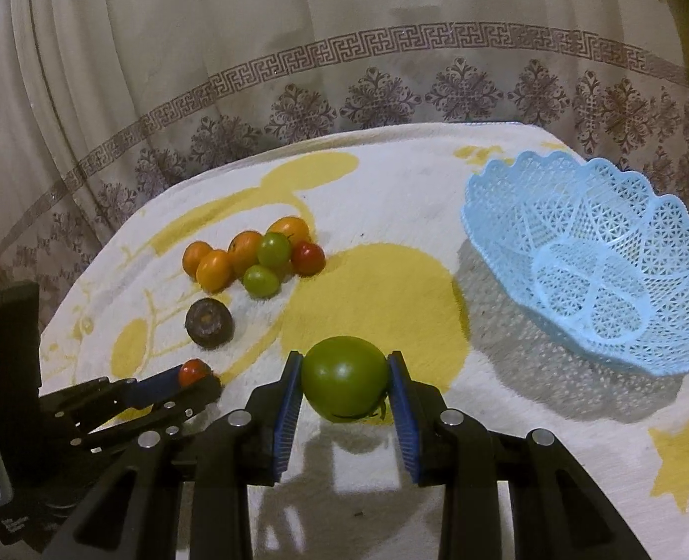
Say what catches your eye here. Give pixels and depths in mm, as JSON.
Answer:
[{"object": "green tomato", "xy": [345, 385], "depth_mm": 107}, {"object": "blue lattice basket", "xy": [601, 267], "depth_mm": 175}]

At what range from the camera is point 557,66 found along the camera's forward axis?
1.150ft

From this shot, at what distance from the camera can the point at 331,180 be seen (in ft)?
1.247

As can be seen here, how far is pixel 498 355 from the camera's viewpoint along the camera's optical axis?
165 millimetres

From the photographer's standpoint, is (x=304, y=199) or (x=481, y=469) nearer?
(x=481, y=469)

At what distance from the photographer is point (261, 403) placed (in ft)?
0.283

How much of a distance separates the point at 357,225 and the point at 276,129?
36.5cm

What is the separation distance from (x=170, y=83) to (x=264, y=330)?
1.841 ft

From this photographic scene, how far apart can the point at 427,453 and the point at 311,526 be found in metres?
0.114

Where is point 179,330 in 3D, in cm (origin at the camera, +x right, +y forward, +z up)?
(-15.5, 25.6, -4.7)

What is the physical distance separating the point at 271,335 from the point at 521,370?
0.582 feet

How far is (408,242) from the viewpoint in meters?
0.259

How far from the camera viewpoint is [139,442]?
0.200ft

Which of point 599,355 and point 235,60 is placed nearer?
point 599,355

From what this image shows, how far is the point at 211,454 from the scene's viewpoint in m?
0.061

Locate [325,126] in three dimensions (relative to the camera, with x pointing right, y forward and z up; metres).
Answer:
(-0.036, 0.538, 0.296)

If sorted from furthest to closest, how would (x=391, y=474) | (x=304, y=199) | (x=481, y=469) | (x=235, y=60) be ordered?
(x=235, y=60)
(x=304, y=199)
(x=391, y=474)
(x=481, y=469)

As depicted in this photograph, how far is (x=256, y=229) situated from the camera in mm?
343
